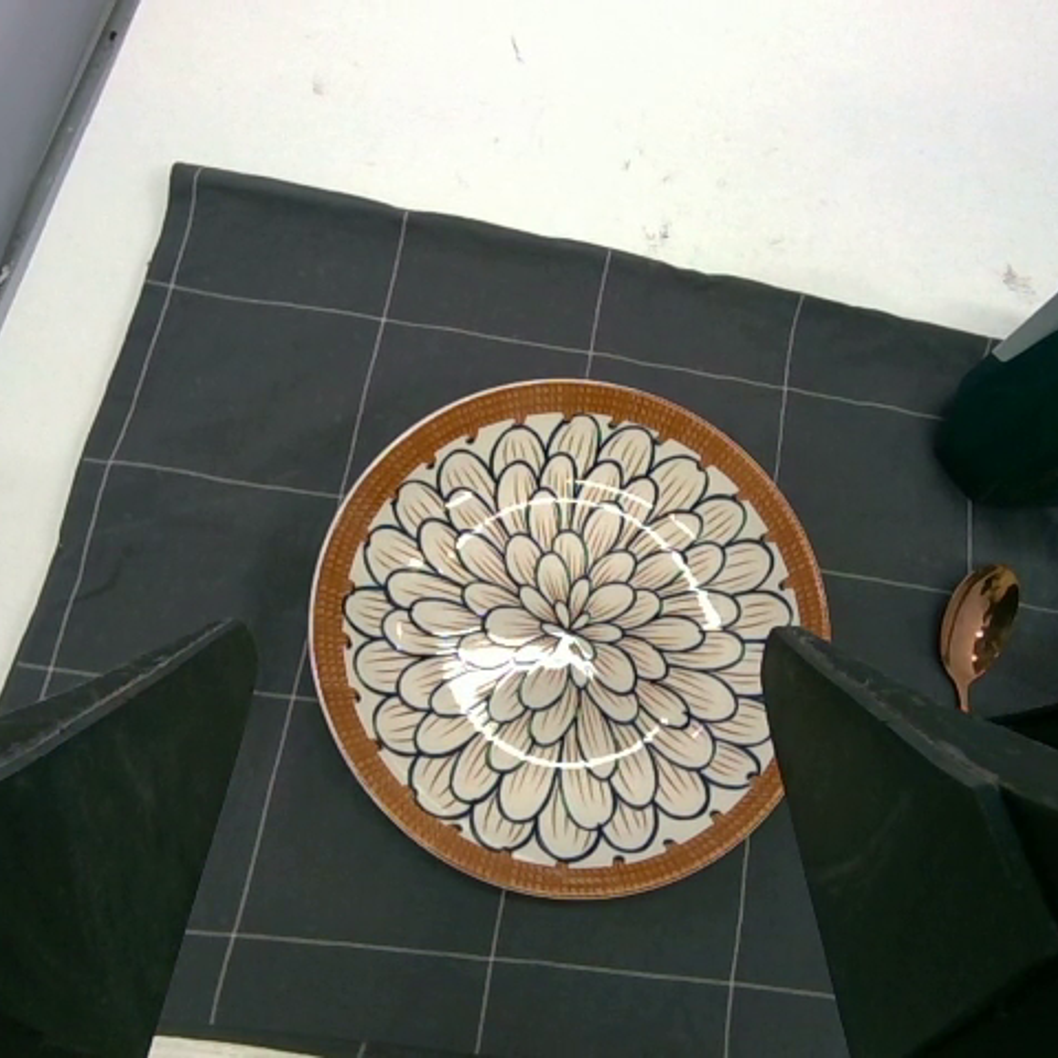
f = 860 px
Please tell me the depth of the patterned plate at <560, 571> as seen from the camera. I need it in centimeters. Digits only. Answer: 36.8
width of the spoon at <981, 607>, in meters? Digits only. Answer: 0.030
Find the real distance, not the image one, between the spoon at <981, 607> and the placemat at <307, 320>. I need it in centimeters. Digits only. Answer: 32.7
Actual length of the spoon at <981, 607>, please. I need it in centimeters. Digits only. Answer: 5.3
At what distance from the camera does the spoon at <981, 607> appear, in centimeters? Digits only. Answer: 37.5
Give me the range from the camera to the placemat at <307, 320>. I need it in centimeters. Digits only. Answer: 39.3
